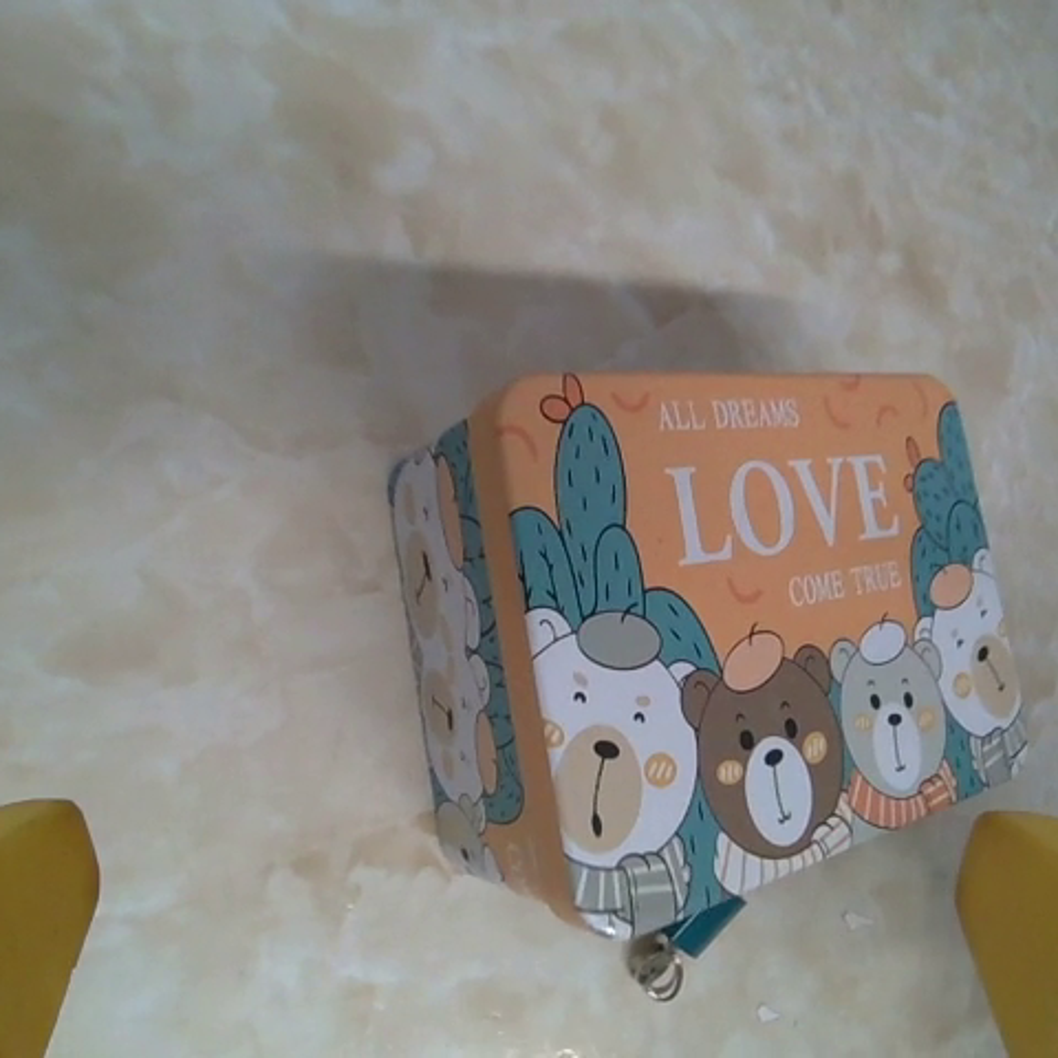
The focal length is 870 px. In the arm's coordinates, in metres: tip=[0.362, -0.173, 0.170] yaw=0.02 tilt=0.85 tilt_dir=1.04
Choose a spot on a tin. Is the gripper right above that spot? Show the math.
Tin: at (732, 640)
Going straight down, the gripper lands at: (218, 791)
Gap right in the image ~ 0.105 m
Gap up in the image ~ 0.037 m
Image right, in the arm's axes = (cos(yaw), sin(yaw)) = (cos(0.02), sin(0.02)) = (1.000, 0.020)
Image up, in the arm's axes = (-sin(yaw), cos(yaw)) = (-0.020, 1.000)
Move = gap right * image right + gap up * image up = 0.105 * (1.000, 0.020) + 0.037 * (-0.020, 1.000) = (0.104, 0.039) m
Goal = tip + move = (0.362, -0.173) + (0.104, 0.039) = (0.466, -0.134) m
Distance to move = sqrt(0.104**2 + 0.039**2) = 0.111 m
Lined up (within 0.02 m)? 0.111 >= 0.02, so no
